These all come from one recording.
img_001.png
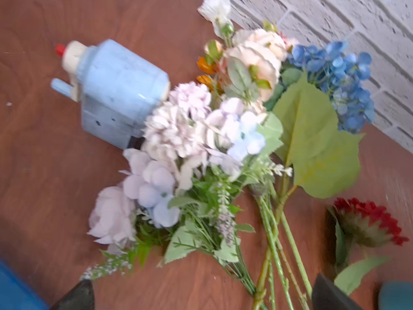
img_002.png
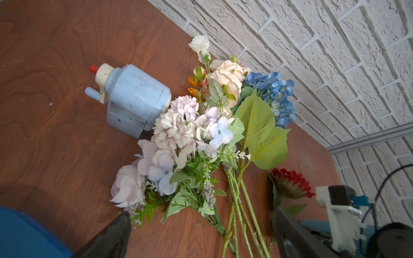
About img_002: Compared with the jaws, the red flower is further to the right in the image.
